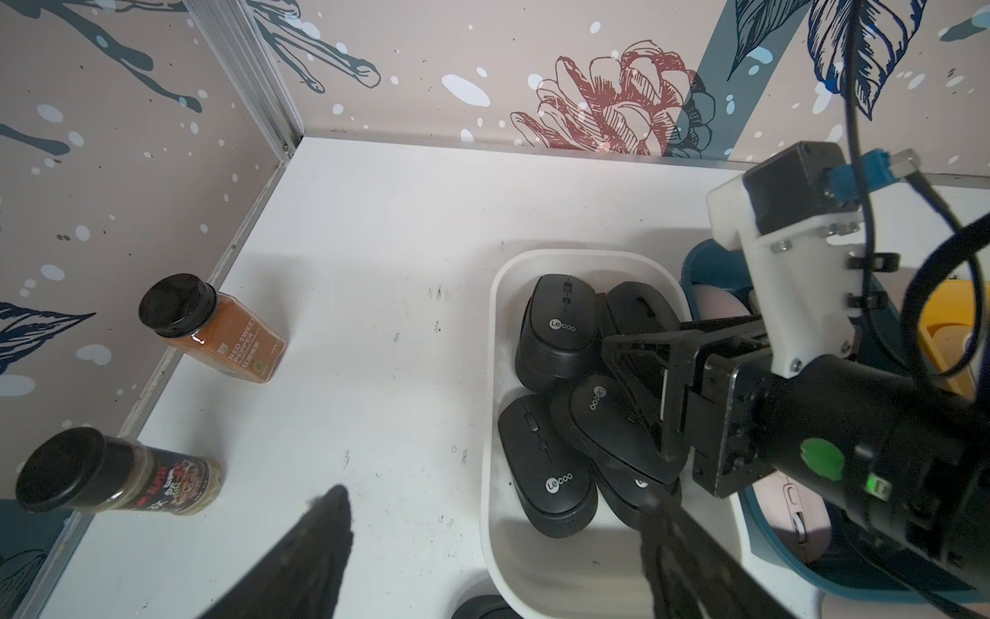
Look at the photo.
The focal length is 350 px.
**Work out how far the black mouse at (551, 471) is from the camera's viewpoint.
A) 15.4 centimetres
B) 25.6 centimetres**
B

**Could you tell me the width of the black mouse at (551, 471)?
A) 1.7 centimetres
B) 5.4 centimetres
C) 3.1 centimetres**
B

**distance from camera to the black mice at (558, 334)?
A) 13.5 centimetres
B) 3.4 centimetres
C) 6.7 centimetres
D) 27.2 centimetres**
D

**How distant is the black mouse at (551, 471) from the black mice at (558, 334)?
A) 9.5 centimetres
B) 14.9 centimetres**
A

